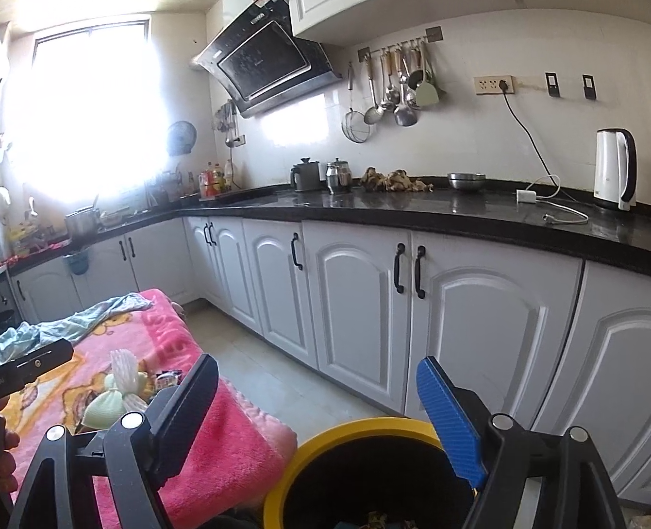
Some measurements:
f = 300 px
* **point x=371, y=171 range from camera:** 117 centimeters
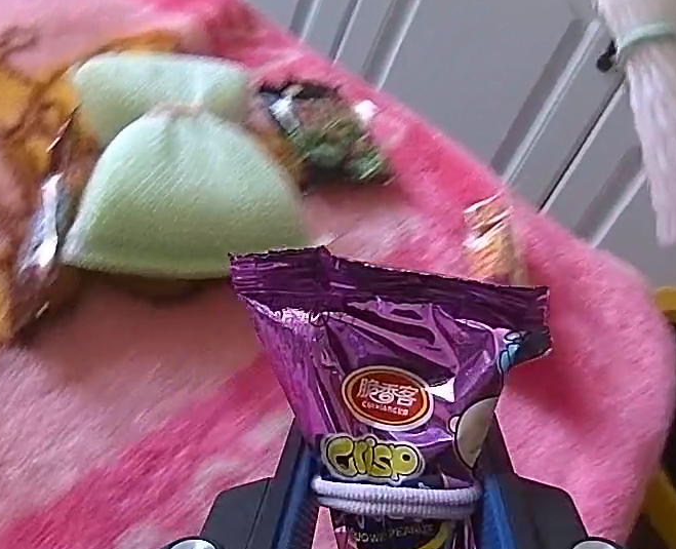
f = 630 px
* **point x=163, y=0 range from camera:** 37 centimeters
